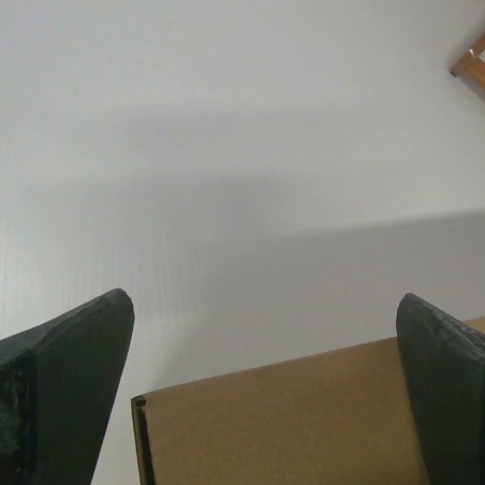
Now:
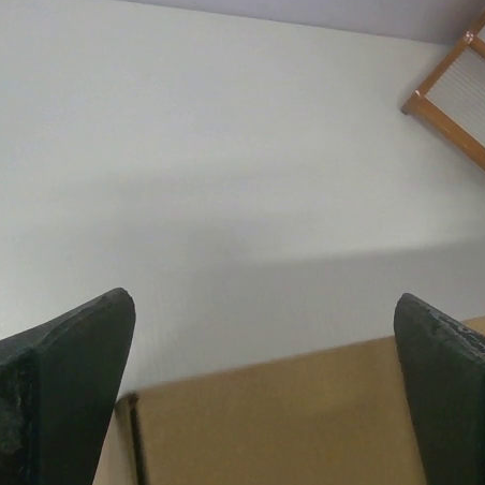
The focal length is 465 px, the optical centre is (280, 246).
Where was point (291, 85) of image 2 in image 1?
[328, 38]
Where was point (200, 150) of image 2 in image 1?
[225, 111]
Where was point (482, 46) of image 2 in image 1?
out of view
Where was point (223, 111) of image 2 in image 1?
[252, 66]
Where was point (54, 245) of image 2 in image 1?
[63, 213]
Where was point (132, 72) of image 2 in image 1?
[152, 18]
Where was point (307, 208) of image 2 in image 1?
[341, 180]
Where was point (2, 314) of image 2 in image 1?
[7, 289]
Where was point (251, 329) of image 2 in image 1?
[275, 313]
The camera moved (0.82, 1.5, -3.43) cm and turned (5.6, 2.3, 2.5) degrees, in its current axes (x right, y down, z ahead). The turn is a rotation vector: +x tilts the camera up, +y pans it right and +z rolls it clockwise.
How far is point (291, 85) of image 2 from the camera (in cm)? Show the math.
Match in image 1: (328, 38)
Lens distortion: small
Without the rotation = (328, 38) rotated by (-5.6, -2.3, -2.5) degrees = (300, 90)
Disparity in x = 300 - 291 = 9 px, too small to triangulate
Depth by eye ≈ 47.0 cm
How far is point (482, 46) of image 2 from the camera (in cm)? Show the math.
Match in image 1: out of view, so can't triangulate
Depth by eye ≈ 58.3 cm
